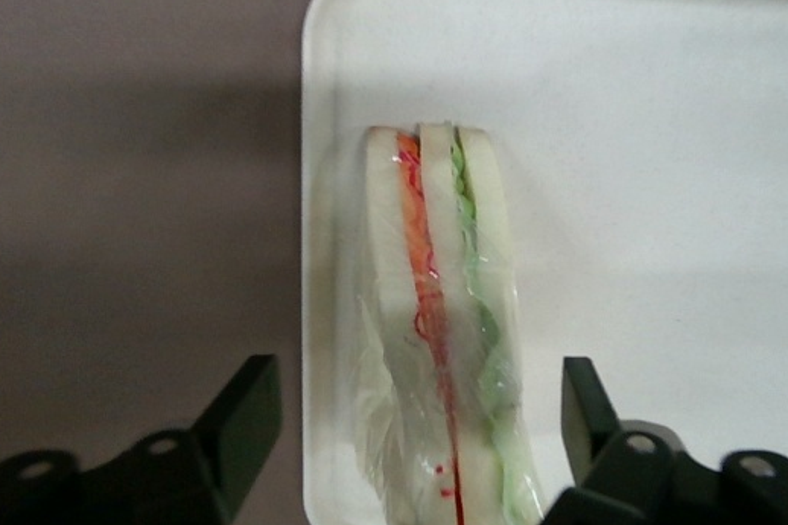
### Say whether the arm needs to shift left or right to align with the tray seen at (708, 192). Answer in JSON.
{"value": "right"}

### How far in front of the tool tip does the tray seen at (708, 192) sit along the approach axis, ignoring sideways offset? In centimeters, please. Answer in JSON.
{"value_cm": 9.5}

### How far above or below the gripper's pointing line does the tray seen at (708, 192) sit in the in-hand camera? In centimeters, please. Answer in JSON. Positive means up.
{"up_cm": 3.4}

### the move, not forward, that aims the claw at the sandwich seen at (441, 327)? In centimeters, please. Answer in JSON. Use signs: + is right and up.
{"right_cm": 0.4, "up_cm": 0.4}

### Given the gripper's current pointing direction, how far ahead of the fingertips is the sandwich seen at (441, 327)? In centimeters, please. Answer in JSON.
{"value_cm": 2.2}

